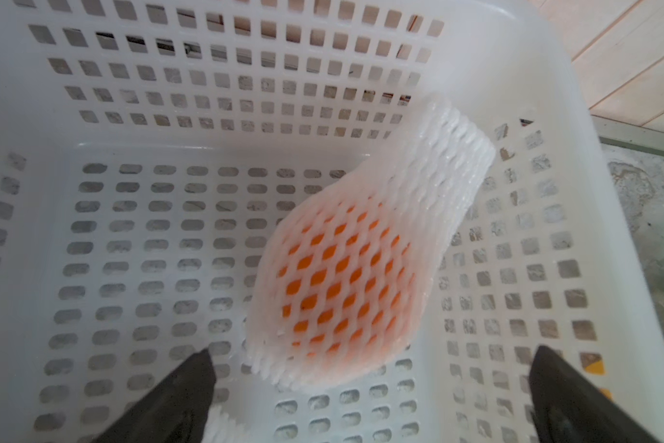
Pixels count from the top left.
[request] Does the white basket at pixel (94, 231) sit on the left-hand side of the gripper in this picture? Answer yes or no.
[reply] Yes
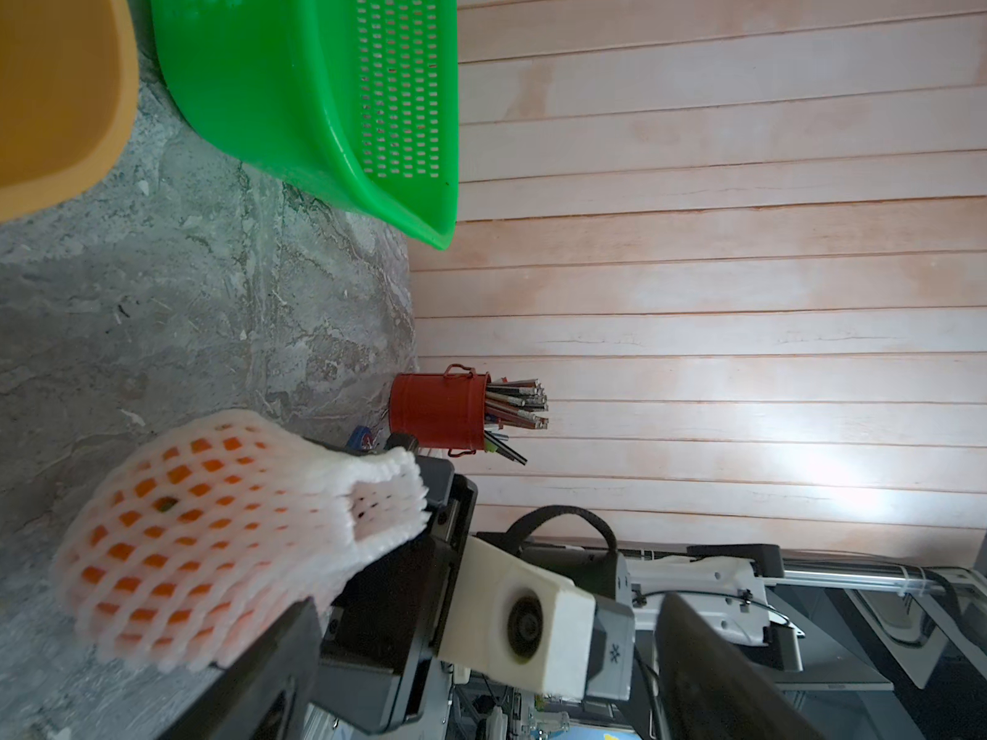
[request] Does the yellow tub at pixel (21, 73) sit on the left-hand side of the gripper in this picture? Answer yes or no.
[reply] Yes
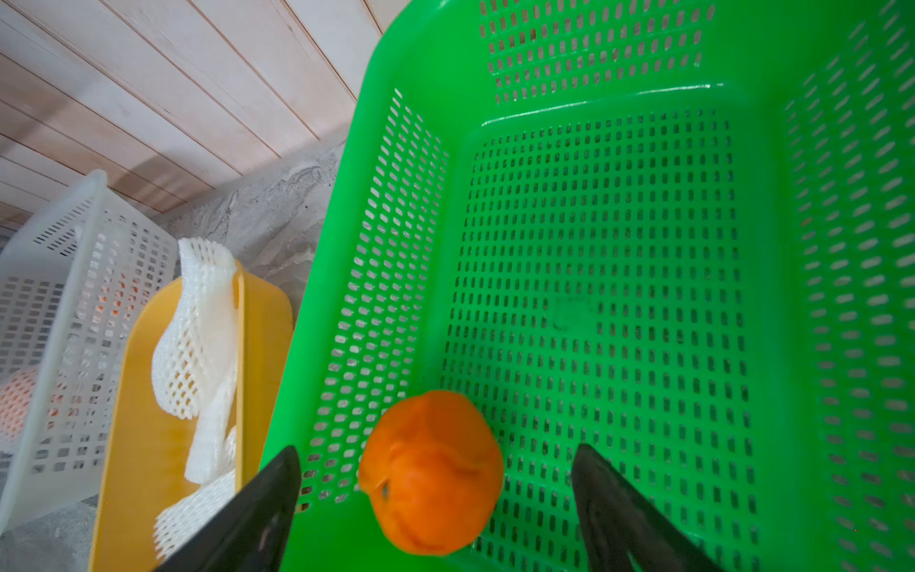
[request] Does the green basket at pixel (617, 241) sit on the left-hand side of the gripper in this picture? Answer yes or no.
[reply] No
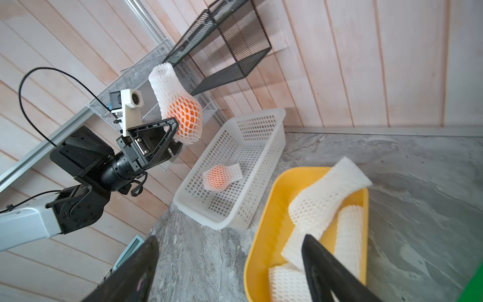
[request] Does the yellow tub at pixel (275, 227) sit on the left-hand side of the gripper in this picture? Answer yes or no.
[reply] No
